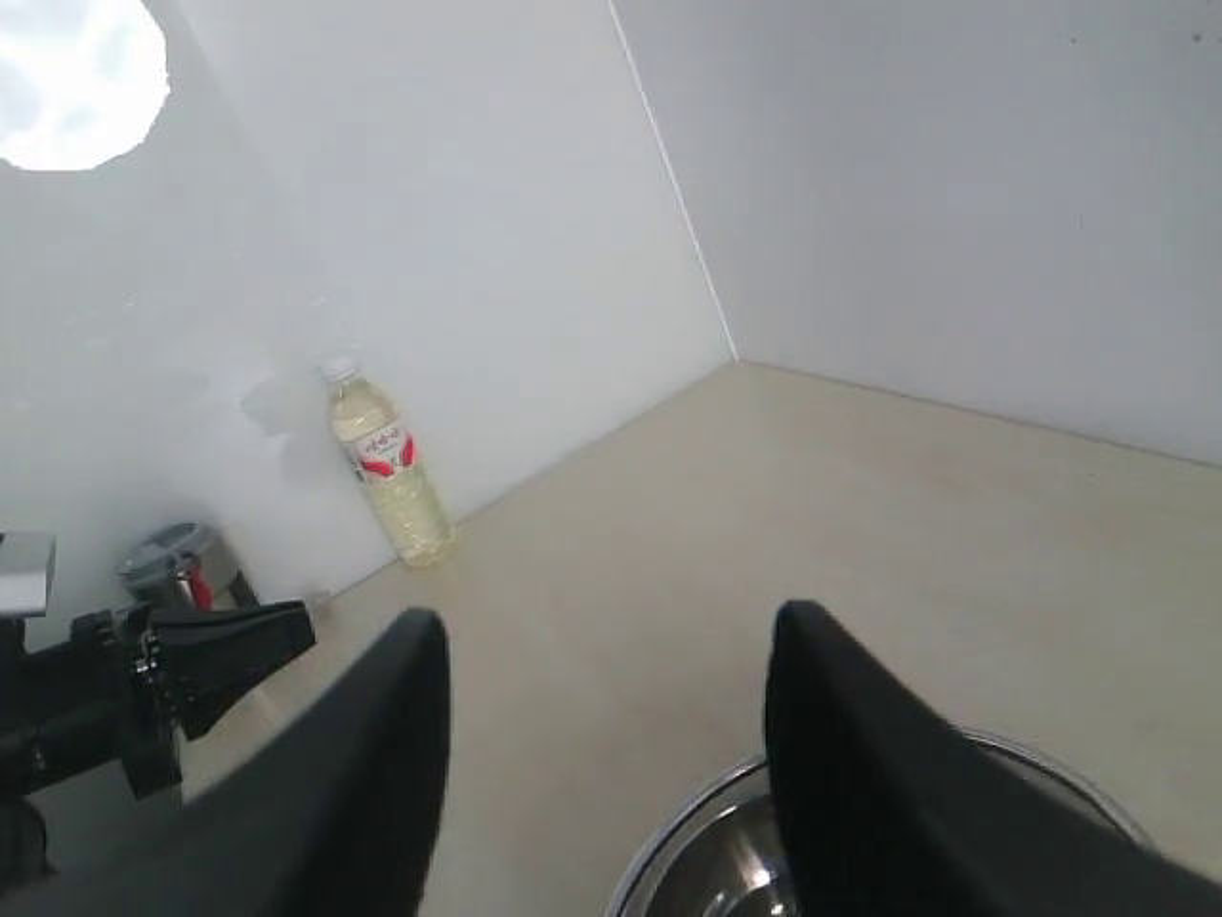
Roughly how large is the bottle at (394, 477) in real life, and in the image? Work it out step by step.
Actual span ≈ 22.4 cm
Edges: (332, 356), (436, 558)
Span in the image = √((436 − 332)² + (558 − 356)²) = 227 px
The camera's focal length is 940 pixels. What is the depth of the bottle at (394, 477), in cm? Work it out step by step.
Distance from the camera = focal length × actual span / span in the image = 940 × 22.4 / 227 = 92.8 cm
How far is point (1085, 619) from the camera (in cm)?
56.6
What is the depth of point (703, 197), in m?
1.017
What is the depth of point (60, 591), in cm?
84.2
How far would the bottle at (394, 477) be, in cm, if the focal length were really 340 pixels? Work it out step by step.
Distance from the camera = focal length × actual span / span in the image = 340 × 22.4 / 227 = 33.6 cm
